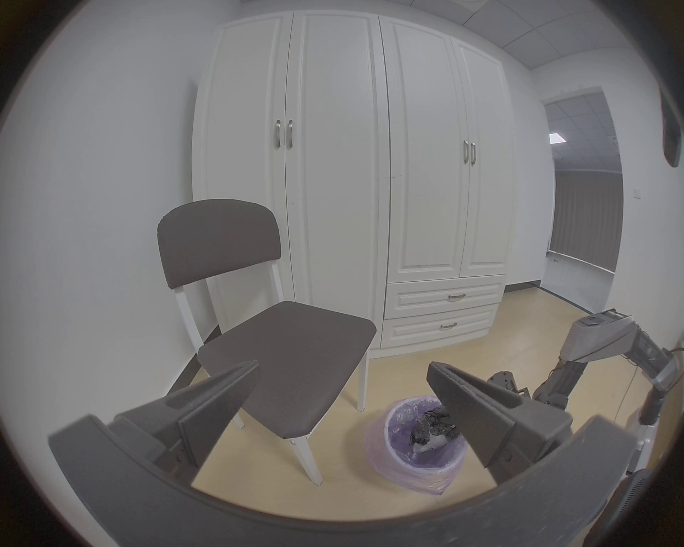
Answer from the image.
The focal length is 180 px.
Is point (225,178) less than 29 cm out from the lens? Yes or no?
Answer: no
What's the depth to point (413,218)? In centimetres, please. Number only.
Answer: 72.4
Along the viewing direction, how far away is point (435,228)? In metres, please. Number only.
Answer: 0.750
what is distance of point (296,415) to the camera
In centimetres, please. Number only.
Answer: 25.4
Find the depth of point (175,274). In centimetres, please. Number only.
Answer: 34.0
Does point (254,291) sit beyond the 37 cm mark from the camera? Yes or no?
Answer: yes
